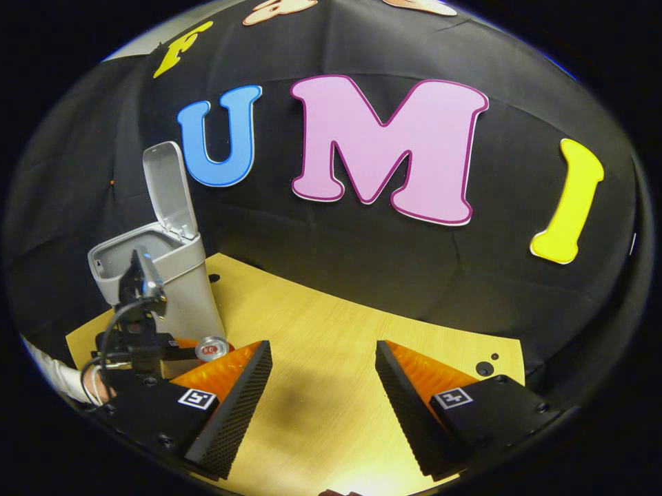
Prompt: Give the pixel coordinates of the table.
Response: 317,323

Prompt: I need the actual distance from the surface at 503,200 to the bin at 179,282, not the on-screen one. In cm, please. Answer in a sentence.
Response: The distance from the surface at 503,200 to the bin at 179,282 is 62.4cm.

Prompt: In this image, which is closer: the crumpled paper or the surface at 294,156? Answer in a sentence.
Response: I don't see the crumpled paper anywhere in the frame.

Prompt: Between the surface at 497,262 and the surface at 272,276, which is at greater depth? Answer in a sentence.
Response: Of the surface at 497,262 and the surface at 272,276, the one farther from the camera is the surface at 272,276.

